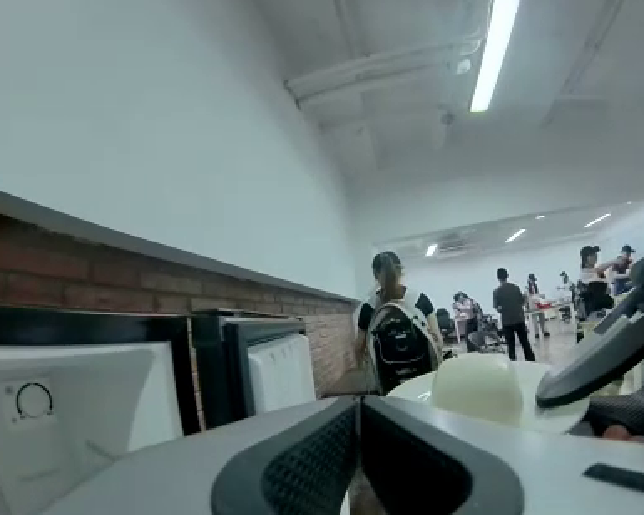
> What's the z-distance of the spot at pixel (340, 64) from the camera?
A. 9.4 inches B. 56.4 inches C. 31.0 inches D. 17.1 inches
B. 56.4 inches
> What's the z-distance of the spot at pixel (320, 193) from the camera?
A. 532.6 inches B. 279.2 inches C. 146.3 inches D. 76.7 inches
D. 76.7 inches
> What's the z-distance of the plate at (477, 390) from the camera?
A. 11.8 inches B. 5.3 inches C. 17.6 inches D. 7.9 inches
B. 5.3 inches
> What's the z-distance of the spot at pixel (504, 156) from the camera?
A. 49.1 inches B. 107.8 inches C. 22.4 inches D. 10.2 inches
B. 107.8 inches
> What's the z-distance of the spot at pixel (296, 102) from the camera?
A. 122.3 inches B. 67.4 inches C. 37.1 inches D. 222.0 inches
B. 67.4 inches
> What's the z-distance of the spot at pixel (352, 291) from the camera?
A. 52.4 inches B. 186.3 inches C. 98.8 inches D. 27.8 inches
C. 98.8 inches
